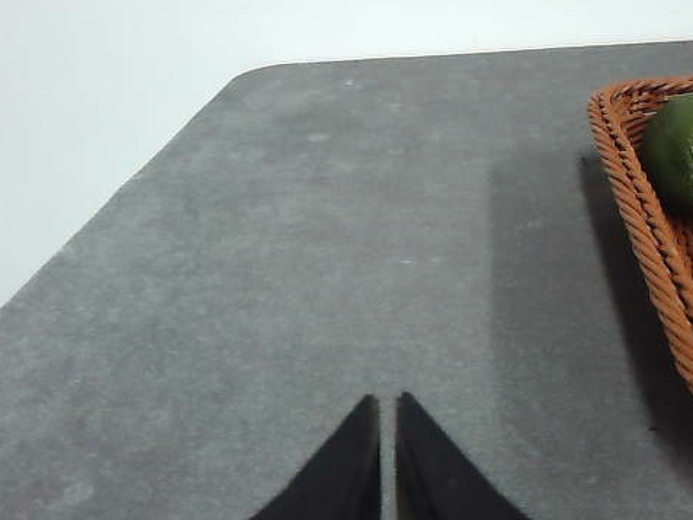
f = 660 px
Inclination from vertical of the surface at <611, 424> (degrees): 90
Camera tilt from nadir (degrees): 58
